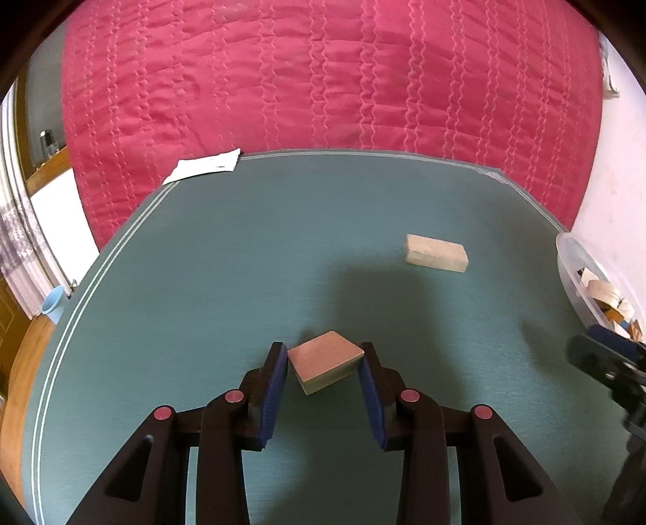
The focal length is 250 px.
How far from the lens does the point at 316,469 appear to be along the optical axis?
0.102 metres

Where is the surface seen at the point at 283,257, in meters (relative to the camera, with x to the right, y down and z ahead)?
(-0.036, -0.022, 0.219)

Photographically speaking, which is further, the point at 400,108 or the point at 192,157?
the point at 192,157

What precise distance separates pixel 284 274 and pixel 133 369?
0.145 metres

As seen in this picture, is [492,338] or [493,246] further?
[493,246]

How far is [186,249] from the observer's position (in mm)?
231

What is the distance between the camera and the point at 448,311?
0.176m

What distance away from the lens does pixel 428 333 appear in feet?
0.535

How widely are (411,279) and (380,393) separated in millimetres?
142

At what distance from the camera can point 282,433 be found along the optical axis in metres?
0.116

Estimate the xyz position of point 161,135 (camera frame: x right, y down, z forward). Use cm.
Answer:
(-37.2, -33.7, 40.4)

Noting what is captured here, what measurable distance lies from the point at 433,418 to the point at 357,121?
0.534m

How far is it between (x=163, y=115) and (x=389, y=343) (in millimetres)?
618

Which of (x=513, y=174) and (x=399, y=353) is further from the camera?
(x=513, y=174)

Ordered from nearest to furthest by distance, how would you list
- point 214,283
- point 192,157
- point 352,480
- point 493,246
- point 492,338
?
point 352,480
point 492,338
point 214,283
point 493,246
point 192,157

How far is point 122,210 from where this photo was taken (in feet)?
1.631

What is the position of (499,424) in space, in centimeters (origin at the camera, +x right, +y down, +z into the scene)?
(5.4, 4.4, 5.3)

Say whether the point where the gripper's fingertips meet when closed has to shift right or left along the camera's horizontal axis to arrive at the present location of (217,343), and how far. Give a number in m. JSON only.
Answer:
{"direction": "left", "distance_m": 0.072}

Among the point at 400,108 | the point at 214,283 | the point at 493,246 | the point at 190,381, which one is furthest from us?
the point at 400,108

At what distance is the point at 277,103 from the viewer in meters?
0.402

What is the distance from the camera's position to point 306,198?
0.999 feet

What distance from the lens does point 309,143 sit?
0.466 metres

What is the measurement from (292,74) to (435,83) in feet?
0.986

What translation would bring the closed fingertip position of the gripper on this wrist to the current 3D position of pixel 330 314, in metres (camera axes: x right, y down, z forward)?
(0.004, -0.012, 0.045)

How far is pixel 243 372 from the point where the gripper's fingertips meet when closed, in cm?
5.5

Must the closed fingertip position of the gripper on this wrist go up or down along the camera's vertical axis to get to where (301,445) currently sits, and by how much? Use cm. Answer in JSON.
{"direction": "down", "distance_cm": 5.2}

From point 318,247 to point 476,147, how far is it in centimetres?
53.3
